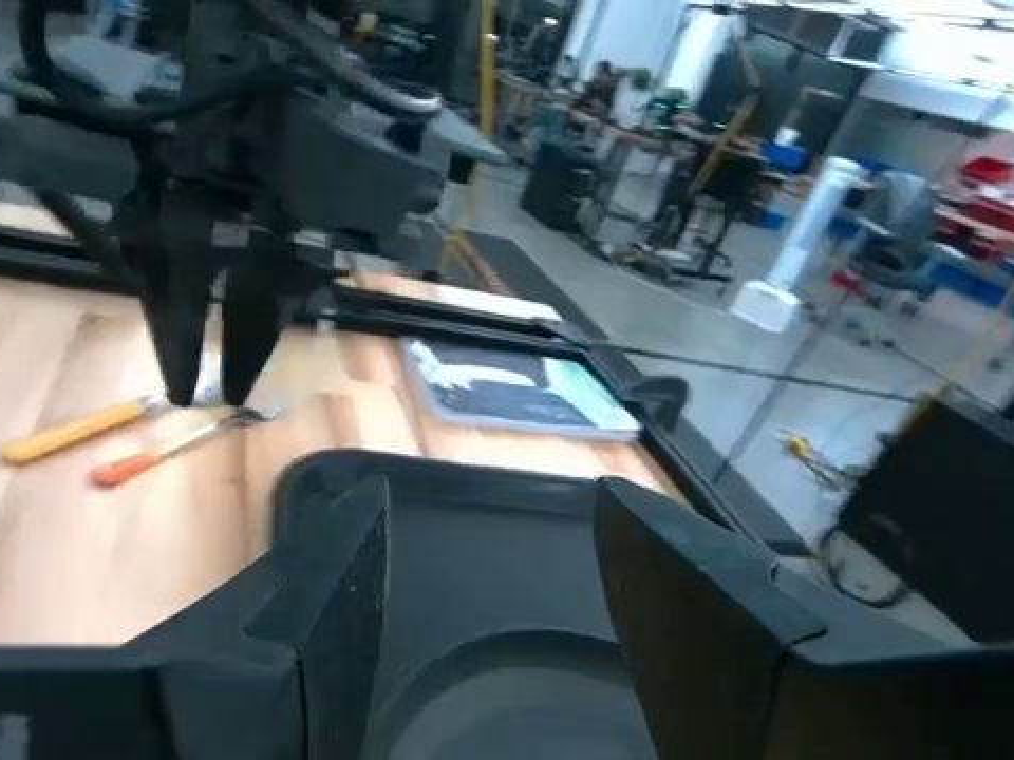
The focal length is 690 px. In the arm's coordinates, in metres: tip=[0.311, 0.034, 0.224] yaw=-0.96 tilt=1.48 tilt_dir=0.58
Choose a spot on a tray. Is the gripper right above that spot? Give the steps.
Tray: pixel (463, 518)
Where the gripper would land: below the picture
Error right in the picture ≈ 0.079 m
Error up in the picture ≈ 0.323 m
Picture right, in the arm's axes = (cos(yaw), sin(yaw)) = (cos(-0.96), sin(-0.96)) = (0.574, -0.819)
Picture up, in the arm's axes = (-sin(yaw), cos(yaw)) = (0.819, 0.574)
Move = error right × picture right + error up × picture up = 0.079 × (0.574, -0.819) + 0.323 × (0.819, 0.574) = (0.310, 0.121) m
New position = tip + move = (0.311, 0.034) + (0.310, 0.121) = (0.621, 0.155) m
Distance to move = √(0.310² + 0.121²) = 0.333 m
Lined up (within 0.02 m)? 0.333 ≥ 0.02, so no
